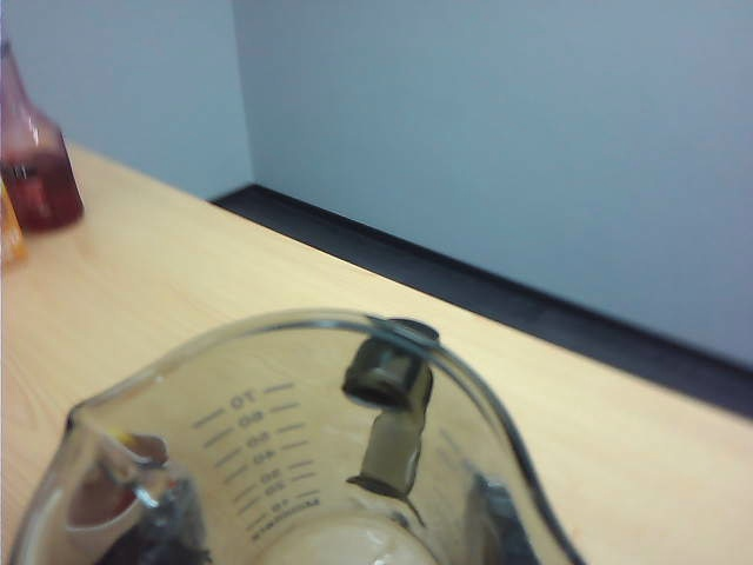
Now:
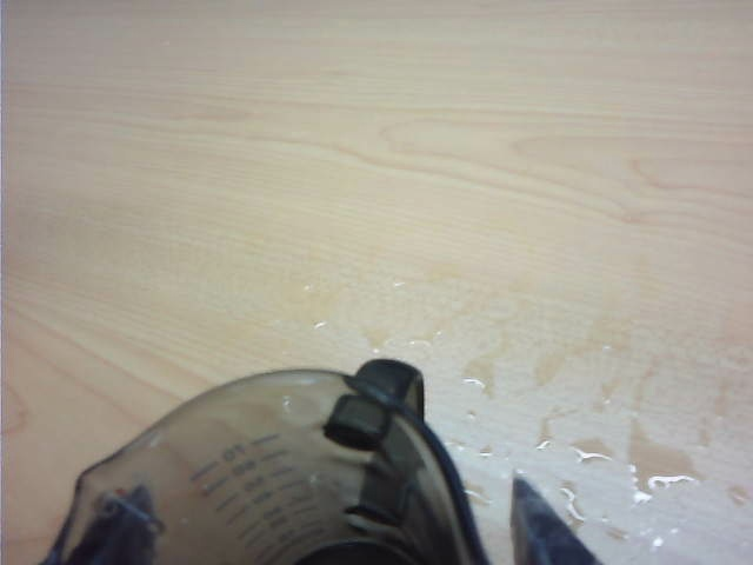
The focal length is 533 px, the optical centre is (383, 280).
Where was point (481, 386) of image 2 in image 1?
out of view
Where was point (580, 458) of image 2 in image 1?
out of view
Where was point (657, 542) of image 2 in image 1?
out of view
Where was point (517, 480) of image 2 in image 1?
out of view
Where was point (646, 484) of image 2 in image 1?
out of view
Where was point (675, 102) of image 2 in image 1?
[610, 496]
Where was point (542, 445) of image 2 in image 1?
out of view
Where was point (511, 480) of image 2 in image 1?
out of view
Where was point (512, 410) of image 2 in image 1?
out of view
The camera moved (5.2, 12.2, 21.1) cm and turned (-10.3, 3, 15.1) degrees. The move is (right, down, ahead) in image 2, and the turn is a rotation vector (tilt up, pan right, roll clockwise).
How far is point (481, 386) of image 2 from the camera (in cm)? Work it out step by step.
Same point in image 1: out of view, so can't triangulate
Estimated depth ≈ 15.3 cm
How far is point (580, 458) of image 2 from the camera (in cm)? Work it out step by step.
Same point in image 1: out of view, so can't triangulate
Estimated depth ≈ 13.5 cm
